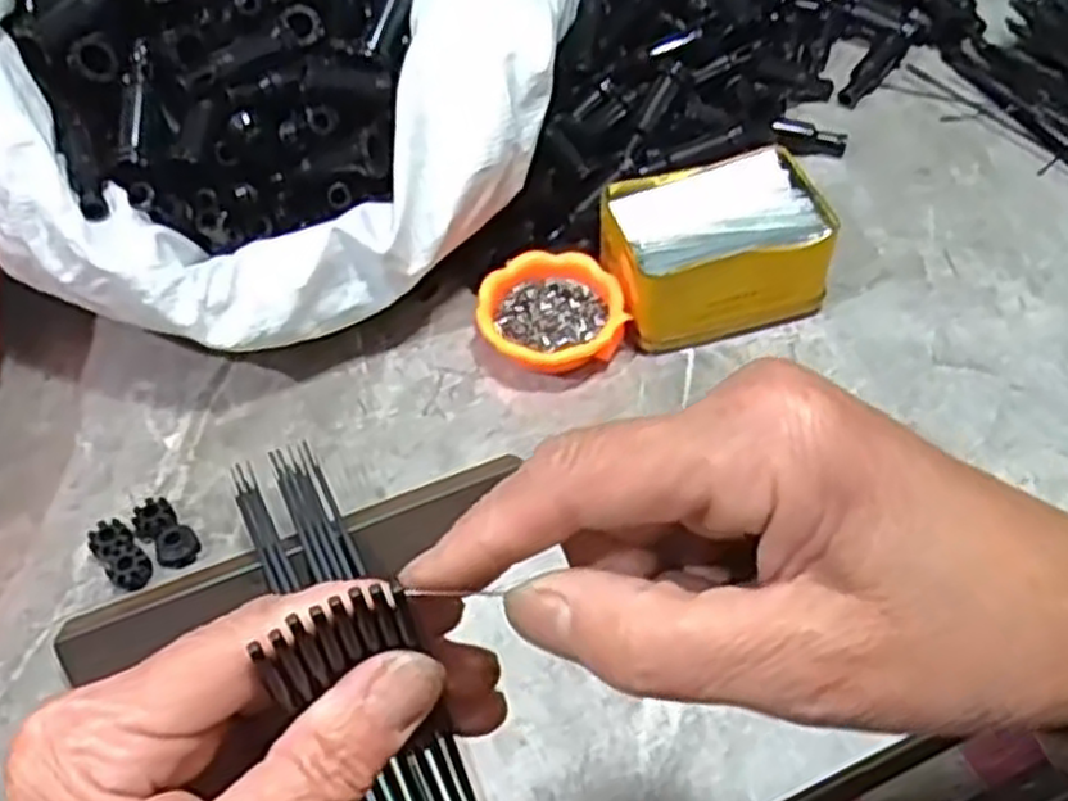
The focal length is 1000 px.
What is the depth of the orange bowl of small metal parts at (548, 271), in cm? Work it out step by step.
Edge pixels: (474, 316), (631, 316)
Real size ≈ 8.4 cm
Apparent size = 631 − 474 = 157 px
Depth = focal length × real size / apparent size = 1000 × 8.4 / 157 = 53.5 cm
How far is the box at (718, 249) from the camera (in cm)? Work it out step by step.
Edge pixels: (608, 271), (837, 217)
Real size ≈ 12.8 cm
Apparent size = √((837 − 608)² + (271 − 217)²) = 235 px
Depth = focal length × real size / apparent size = 1000 × 12.8 / 235 = 54.5 cm
